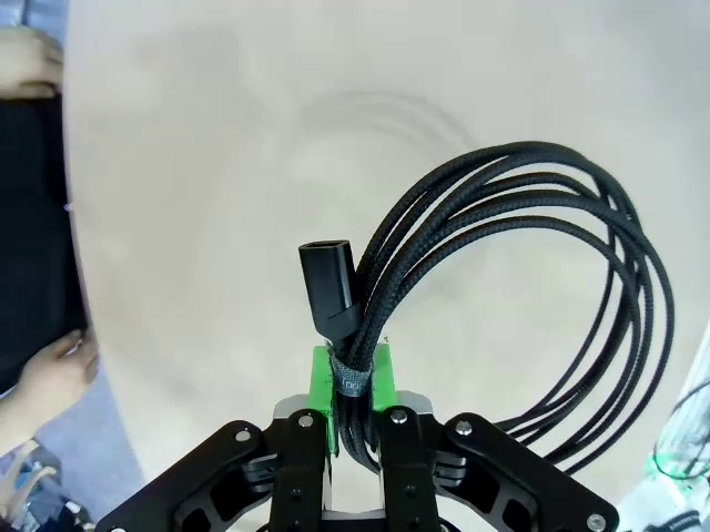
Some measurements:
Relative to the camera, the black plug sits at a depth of 125 mm.
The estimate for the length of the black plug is 36 mm.
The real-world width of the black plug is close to 16 mm.
